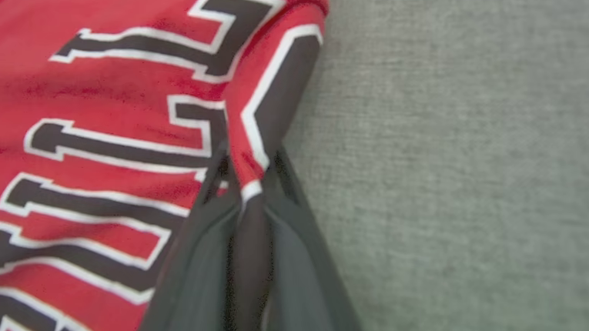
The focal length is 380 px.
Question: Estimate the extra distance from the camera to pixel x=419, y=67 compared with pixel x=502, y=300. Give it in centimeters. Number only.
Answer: 2.9

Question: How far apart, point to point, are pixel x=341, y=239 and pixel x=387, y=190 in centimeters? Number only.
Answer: 1.6

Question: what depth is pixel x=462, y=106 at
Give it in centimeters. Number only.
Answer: 10.1

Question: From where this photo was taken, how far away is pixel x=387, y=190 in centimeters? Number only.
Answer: 9.5

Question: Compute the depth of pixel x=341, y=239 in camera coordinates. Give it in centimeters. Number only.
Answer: 9.2

